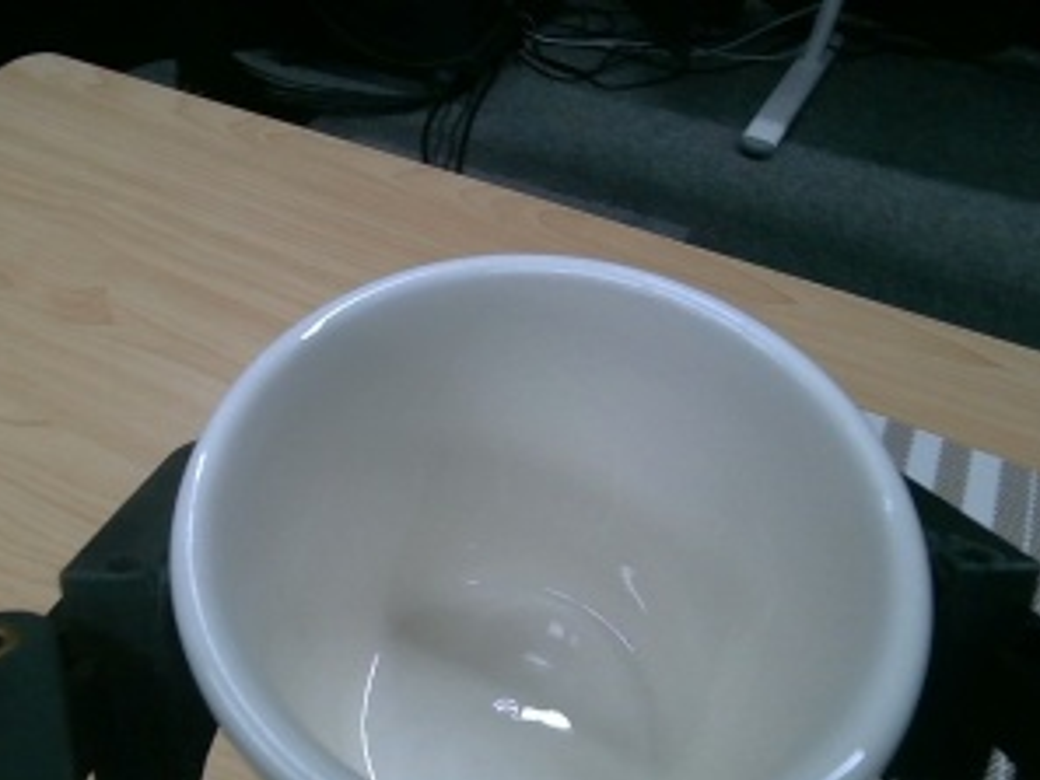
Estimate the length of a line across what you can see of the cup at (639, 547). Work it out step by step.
Real span ≈ 6.8 cm
Endpoints: (173, 547), (922, 547)
Apparent span = 922 − 173 = 749 px
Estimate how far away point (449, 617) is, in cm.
11.0
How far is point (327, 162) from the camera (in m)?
0.453
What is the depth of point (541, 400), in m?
0.097
